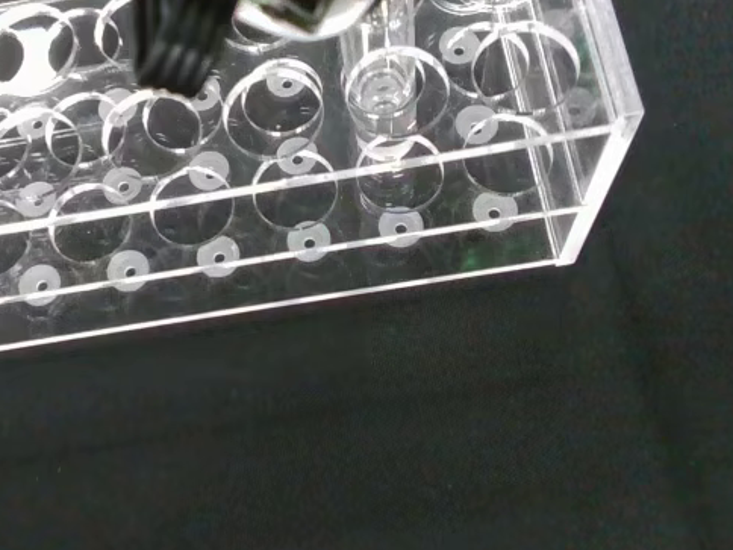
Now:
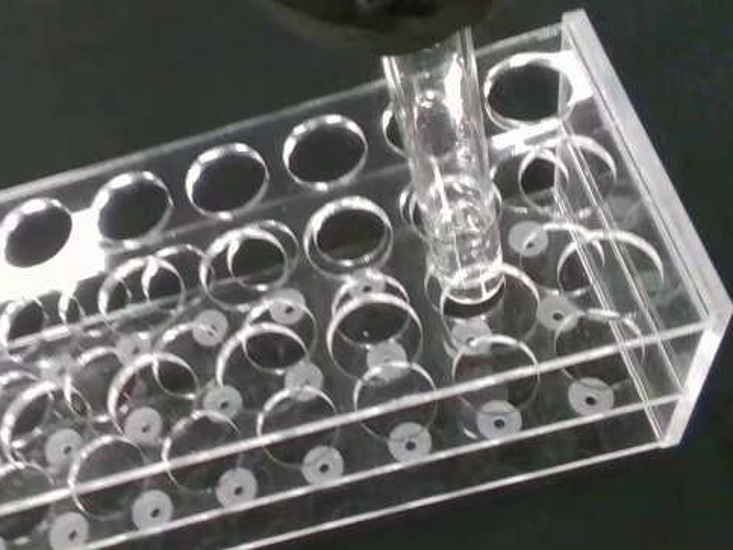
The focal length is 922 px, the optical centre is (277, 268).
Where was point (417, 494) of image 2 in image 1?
[309, 290]
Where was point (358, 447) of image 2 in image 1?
[256, 242]
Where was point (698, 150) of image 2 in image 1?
out of view
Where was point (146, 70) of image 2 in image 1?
out of view
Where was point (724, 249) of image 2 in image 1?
[653, 72]
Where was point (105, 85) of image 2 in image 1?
out of view
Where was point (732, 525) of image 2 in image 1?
[610, 341]
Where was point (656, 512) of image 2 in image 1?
[539, 325]
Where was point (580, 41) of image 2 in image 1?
out of view
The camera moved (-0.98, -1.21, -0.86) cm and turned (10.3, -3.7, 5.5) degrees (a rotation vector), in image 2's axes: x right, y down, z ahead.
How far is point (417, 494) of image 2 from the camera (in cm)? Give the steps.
Same point in image 1: (309, 290)
Lens distortion: small
With the camera's turn undone = (309, 290) rotated by (-10.3, 3.7, -5.5) degrees = (380, 452)
Disparity in y = 452 − 494 = -42 px
Pixels from centre = 452 − 268 = 184 px
Depth = (focal length × move down − pixels from centre × move ahead) / disparity = (922 × (-1.21) − 184 × (-0.86)) / (-42) = (-1115.62 − (-158.24)) / (-42) = -957.38 / (-42) = 22.8 cm
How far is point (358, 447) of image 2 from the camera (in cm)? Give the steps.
Same point in image 1: (256, 242)
Lens distortion: small
With the camera's turn undone = (256, 242) rotated by (-10.3, 3.7, -5.5) degrees = (321, 408)
Disparity in y = 408 − 447 = -39 px
Pixels from centre = 408 − 268 = 140 px
Depth = (focal length × move down − pixels from centre × move ahead) / disparity = (922 × (-1.21) − 140 × (-0.86)) / (-39) = (-1115.62 − (-120.4)) / (-39) = -995.22 / (-39) = 25.5 cm
